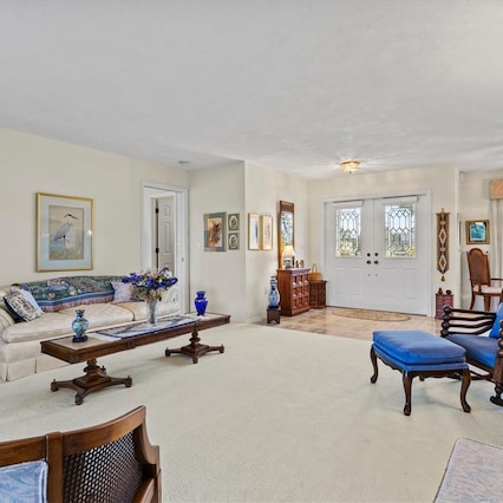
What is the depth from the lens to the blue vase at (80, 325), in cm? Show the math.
Opposite edges: (80, 309), (80, 342)
Real size across the view: about 28.0 cm
Size in the image = 342 - 309 = 33 px
Focal length: about 360 px
Depth = focal length * real size / size in the image = 360 * 28.0 / 33 = 305.5 cm
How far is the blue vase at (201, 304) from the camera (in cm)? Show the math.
Opposite edges: (201, 290), (201, 316)
Real size across the view: about 34.5 cm
Size in the image = 316 - 290 = 26 px
Depth = focal length * real size / size in the image = 360 * 34.5 / 26 = 477.7 cm
